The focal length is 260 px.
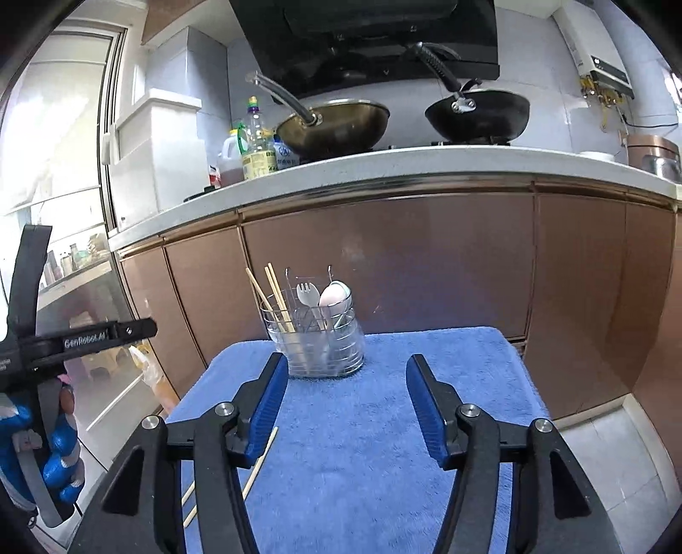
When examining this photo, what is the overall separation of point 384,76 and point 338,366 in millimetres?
968

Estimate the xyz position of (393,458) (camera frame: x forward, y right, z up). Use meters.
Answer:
(0.254, 0.053, -0.194)

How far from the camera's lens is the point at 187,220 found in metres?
0.492

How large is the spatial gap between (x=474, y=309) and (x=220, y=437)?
19.32 inches

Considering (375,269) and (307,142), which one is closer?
(375,269)

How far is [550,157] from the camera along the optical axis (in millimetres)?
313

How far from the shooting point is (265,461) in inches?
10.58

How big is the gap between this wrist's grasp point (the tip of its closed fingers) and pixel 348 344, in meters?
0.269

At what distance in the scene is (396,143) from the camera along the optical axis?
33.94 inches

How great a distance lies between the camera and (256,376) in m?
0.445

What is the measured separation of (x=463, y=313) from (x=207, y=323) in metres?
0.597

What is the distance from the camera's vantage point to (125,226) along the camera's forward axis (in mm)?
545

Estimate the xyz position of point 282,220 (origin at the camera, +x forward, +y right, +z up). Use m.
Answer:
(0.464, -0.120, 0.130)

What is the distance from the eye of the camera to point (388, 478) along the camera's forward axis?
0.229 m

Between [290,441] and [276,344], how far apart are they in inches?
6.27

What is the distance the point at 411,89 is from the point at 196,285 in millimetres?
985

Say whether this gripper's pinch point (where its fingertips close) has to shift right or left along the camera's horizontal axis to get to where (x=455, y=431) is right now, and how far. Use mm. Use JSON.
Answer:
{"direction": "right", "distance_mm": 32}

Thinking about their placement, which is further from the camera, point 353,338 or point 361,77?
point 361,77

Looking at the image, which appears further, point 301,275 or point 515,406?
point 301,275

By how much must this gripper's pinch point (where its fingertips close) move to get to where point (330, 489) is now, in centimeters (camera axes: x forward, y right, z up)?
(9.7, -2.0, -18.1)

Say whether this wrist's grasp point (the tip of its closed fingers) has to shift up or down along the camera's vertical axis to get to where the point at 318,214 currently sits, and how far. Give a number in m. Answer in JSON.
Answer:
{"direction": "up", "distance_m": 0.170}

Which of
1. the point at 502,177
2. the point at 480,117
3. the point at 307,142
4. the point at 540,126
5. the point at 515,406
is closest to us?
the point at 515,406

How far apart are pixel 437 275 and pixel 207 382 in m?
0.480

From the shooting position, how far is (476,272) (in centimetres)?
43.7

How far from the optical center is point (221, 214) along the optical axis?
18.91 inches

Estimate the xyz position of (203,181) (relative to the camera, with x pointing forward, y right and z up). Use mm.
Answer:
(652, -429, 324)

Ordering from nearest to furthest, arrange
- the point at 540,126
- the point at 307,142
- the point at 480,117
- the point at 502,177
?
the point at 502,177 → the point at 480,117 → the point at 307,142 → the point at 540,126
